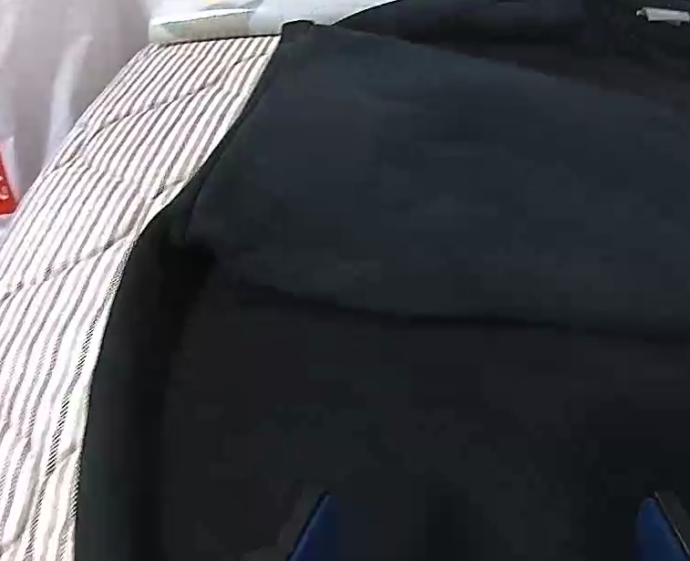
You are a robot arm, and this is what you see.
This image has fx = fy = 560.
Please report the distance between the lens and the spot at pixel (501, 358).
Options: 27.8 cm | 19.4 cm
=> 19.4 cm
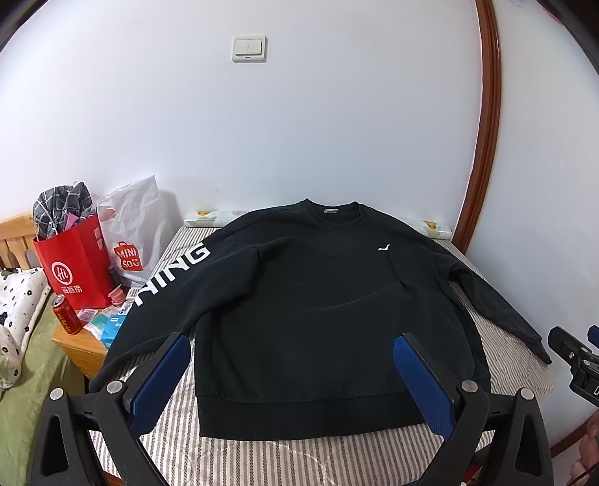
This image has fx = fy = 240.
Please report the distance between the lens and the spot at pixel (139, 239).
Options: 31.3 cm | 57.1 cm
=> 57.1 cm
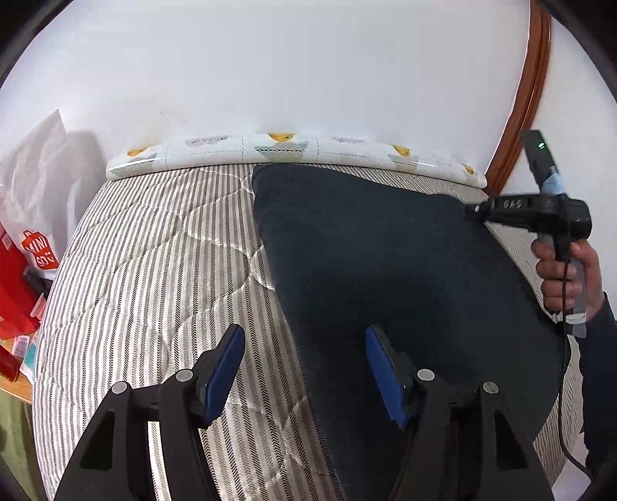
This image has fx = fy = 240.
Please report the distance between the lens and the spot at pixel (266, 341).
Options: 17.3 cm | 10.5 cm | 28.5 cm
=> 17.3 cm
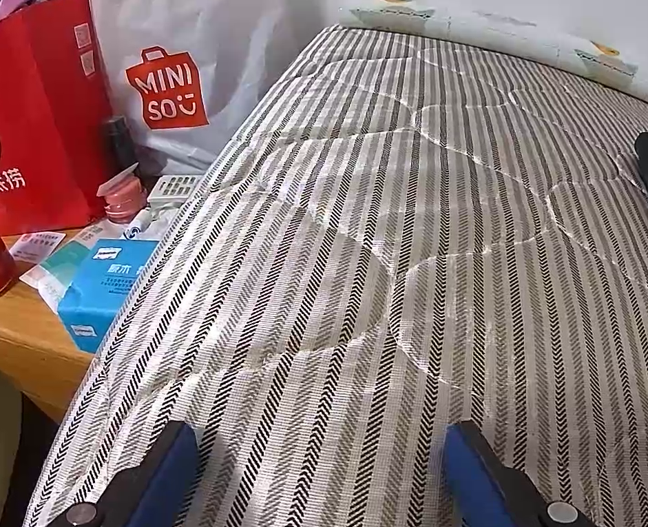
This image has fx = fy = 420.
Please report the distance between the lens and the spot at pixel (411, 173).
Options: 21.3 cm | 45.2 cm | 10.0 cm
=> 21.3 cm
